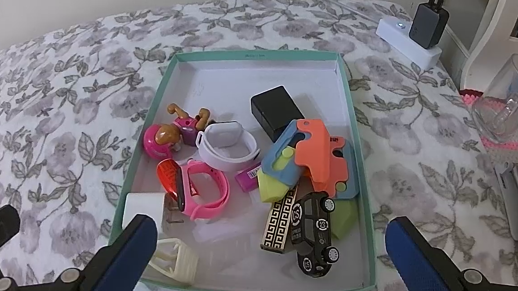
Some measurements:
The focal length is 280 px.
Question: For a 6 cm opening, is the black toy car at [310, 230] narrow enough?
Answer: Yes

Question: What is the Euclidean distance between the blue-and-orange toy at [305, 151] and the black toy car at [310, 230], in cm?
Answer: 7.3 cm

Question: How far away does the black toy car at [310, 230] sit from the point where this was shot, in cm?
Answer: 21.0 cm

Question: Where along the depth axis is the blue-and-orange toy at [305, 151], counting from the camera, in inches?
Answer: 9.9 in

